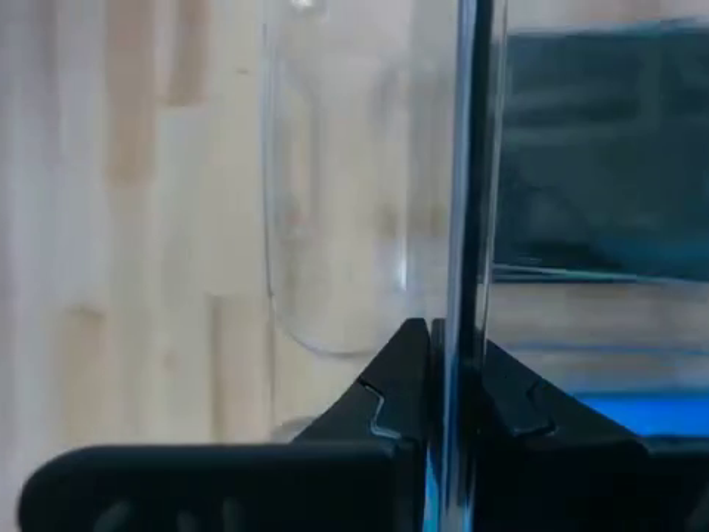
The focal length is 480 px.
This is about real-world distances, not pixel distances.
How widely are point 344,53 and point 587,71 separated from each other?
13.9cm

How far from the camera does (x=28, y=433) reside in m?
0.39

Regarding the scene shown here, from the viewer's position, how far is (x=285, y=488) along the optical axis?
33mm

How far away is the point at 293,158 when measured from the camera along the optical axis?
30.4cm

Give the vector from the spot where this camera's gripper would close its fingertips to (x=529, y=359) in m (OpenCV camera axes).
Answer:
(0.075, 0.032, 0.146)

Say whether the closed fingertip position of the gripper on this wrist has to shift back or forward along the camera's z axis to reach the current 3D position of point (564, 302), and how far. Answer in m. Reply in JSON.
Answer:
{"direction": "forward", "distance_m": 0.139}

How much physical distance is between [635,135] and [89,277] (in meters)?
0.37

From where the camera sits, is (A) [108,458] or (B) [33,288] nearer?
(A) [108,458]

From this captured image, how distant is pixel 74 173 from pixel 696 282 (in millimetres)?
407

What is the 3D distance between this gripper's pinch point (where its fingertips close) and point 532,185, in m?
0.17

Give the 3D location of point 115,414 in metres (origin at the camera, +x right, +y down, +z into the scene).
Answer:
(-0.169, 0.106, 0.356)

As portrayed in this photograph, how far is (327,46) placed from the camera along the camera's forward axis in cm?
29.5

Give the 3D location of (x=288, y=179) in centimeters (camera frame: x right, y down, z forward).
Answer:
(-4.0, -5.4, 30.5)

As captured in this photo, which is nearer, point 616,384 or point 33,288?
point 616,384

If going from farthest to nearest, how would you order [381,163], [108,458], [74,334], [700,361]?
[74,334] > [381,163] > [700,361] > [108,458]

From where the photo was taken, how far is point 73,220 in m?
0.37

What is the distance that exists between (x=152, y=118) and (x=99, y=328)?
0.503ft

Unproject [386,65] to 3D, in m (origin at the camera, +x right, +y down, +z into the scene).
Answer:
(0.019, -0.118, 0.281)

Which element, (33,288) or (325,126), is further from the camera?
(33,288)

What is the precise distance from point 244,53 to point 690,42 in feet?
0.84

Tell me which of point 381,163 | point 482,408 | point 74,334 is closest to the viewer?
point 482,408

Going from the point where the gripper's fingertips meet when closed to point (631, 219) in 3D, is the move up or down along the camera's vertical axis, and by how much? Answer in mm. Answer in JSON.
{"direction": "up", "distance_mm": 43}

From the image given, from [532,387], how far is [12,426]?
44.5 centimetres

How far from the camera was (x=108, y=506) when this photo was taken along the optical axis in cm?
3.5

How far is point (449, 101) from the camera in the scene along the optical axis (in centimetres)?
26.8

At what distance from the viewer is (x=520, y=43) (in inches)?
9.97

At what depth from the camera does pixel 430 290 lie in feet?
0.90
